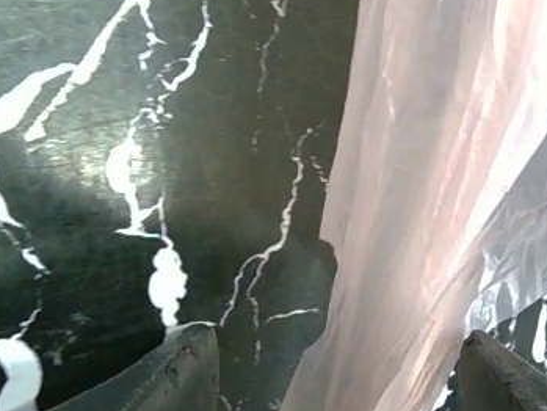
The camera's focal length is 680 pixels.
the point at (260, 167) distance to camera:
6 inches
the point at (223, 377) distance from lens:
6 inches
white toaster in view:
No
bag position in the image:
(398, 349)
